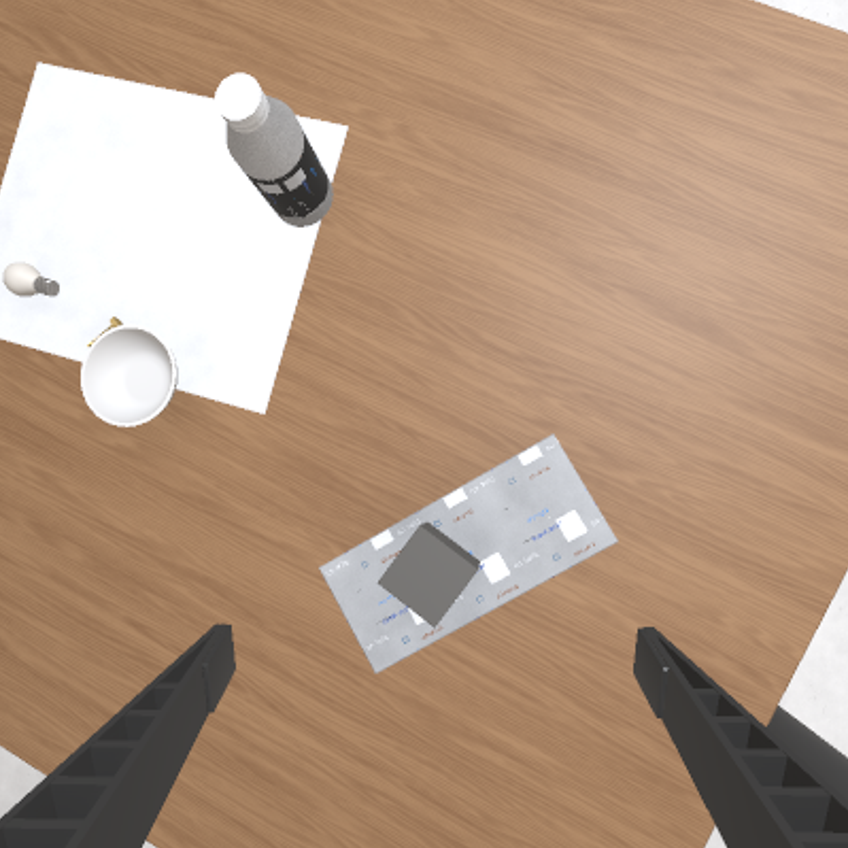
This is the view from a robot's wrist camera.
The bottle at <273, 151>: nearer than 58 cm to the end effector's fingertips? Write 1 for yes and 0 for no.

1

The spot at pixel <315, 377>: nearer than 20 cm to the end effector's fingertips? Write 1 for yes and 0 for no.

0

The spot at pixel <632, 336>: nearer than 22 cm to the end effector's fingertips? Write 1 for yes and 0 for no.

0

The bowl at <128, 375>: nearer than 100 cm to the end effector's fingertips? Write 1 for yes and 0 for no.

1

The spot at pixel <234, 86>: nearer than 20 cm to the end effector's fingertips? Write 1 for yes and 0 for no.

0

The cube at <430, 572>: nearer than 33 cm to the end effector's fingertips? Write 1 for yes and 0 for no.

1

